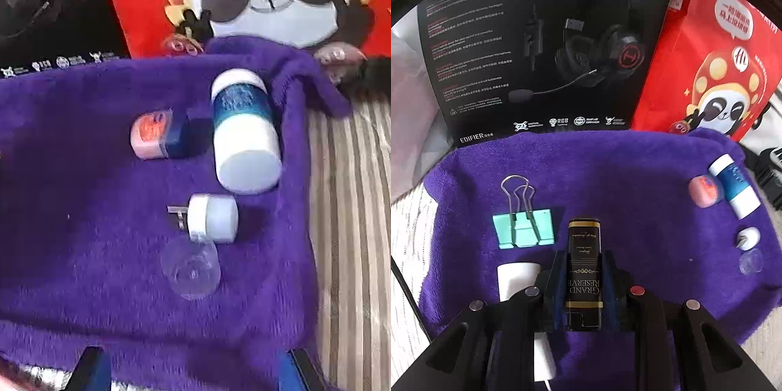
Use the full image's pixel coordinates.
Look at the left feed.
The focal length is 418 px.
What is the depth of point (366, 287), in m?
0.195
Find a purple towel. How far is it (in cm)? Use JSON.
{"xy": [79, 266], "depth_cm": 22.6}
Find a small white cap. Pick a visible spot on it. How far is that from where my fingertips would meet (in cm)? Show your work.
Where the fingertips would meet: at (199, 366), depth ≈ 12.9 cm
Small white cap: at (213, 217), depth ≈ 20.2 cm
Ahead = object depth − fingertip depth = 20.2 − 12.9 = 7.3 cm
Right of the fingertips ≈ 0.7 cm
Down from the fingertips ≈ -5.3 cm
Total distance = √(ahead² + right² + down²) = √(7.3² + 0.7² + (-5.3)²) = 9.0 cm
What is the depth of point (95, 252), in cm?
22.9
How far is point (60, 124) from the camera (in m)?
0.299
